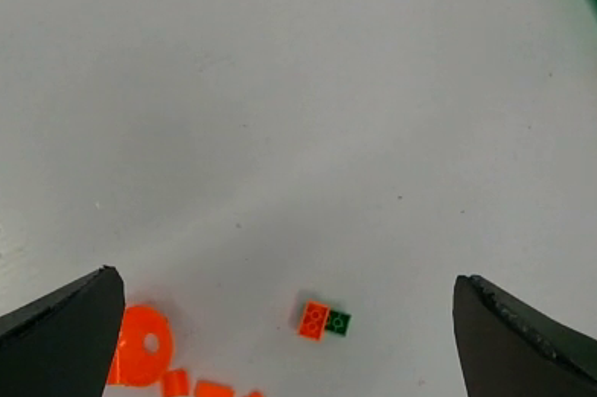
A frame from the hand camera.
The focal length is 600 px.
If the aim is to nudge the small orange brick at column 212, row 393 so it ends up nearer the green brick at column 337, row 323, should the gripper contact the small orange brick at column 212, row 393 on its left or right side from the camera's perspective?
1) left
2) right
1
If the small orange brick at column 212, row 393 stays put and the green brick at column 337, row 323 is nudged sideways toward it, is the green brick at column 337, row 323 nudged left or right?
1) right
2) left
2
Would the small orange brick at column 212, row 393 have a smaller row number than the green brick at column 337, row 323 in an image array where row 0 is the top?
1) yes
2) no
2
